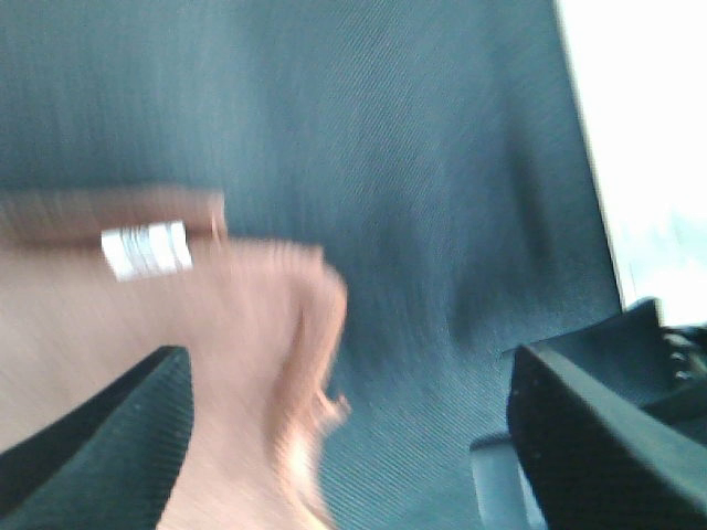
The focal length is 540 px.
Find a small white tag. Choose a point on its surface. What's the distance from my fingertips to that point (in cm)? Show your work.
Where the fingertips would meet: pixel (351, 384), depth ≈ 12.1 cm
Small white tag: pixel (147, 248), depth ≈ 20.7 cm
Forward = object depth − fingertip depth = 20.7 − 12.1 = 8.6 cm
Right of the fingertips ≈ -7.7 cm
Down from the fingertips ≈ -2.9 cm
Total distance = √(forward² + right² + down²) = √(8.6² + (-7.7)² + (-2.9)²) = 11.9 cm
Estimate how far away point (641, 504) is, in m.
0.073
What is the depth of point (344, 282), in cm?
25.7
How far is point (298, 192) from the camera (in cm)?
24.8
